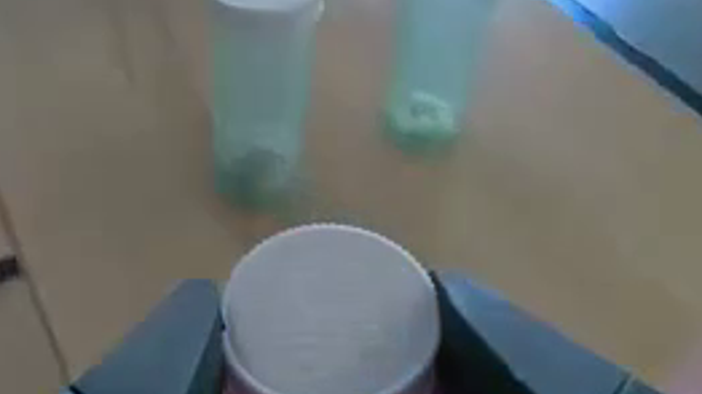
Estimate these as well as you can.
Input: what is distance between point 569,22 and point 269,213
Measure in centimeters. A rough figure will do.
Output: 14
Input: what depth is point 569,22 at
Measure in centimeters. A rough figure will do.
Output: 30
Input: How far off is point 196,242 from whoever took this picture in centimeters? A rough figure will do.
Output: 21
Input: Between point 162,156 and point 266,231, how far is it in centimeters? A rough figure will do.
Output: 4
